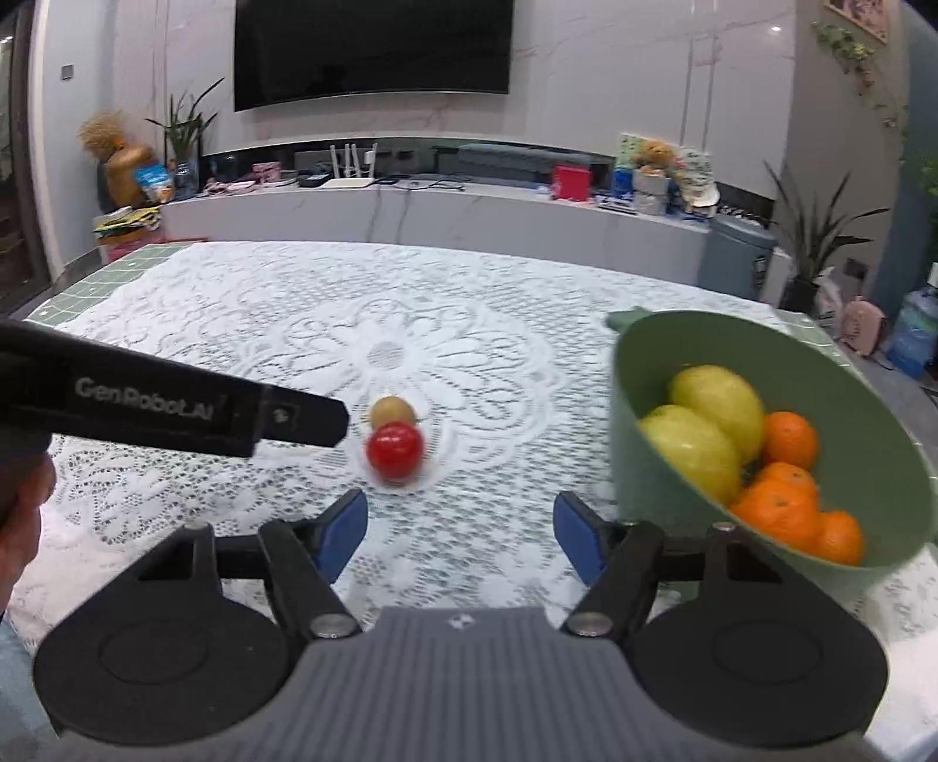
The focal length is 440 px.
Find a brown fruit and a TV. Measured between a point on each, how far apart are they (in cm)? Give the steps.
Brown fruit: at (393, 410), depth ≈ 24.9 cm
TV: at (369, 53), depth ≈ 131.6 cm
Difference across the image ≈ 139.1 cm
Depth difference = 131.6 − 24.9 = 106.7 cm
Distance = √(difference across the image² + depth difference²) = √(139.1² + 106.7²) = 175.3 cm
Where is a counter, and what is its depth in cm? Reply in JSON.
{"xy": [410, 211], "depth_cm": 152.8}
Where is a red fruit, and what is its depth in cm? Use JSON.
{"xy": [394, 451], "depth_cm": 22.5}
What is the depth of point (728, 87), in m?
1.20
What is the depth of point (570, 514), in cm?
11.5
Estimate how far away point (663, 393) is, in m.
0.25
